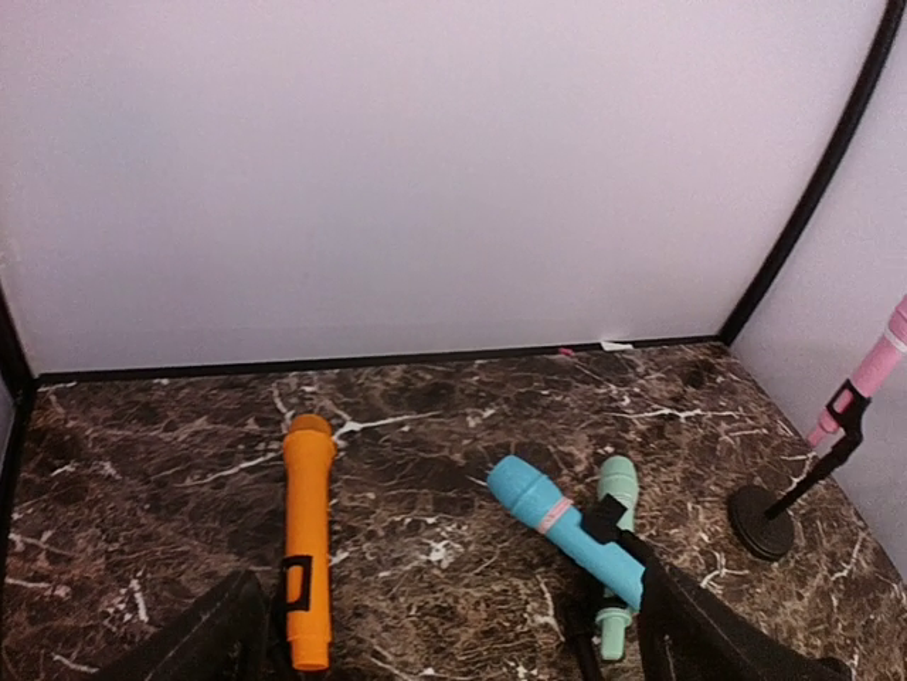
Prompt: Taking horizontal pixel position as a number rising toward the right, does the mint-green microphone located at column 618, row 481 score higher than the orange microphone located at column 309, row 450?
Response: yes

Prompt: To move the orange microphone located at column 309, row 450 toward the middle of the image, do I slide it left or right?
Response: right

Prompt: Suppose someone pokes the mint-green microphone located at column 618, row 481 so it slides right in the picture; does it go away from the centre or toward the centre of the frame?
Response: away from the centre

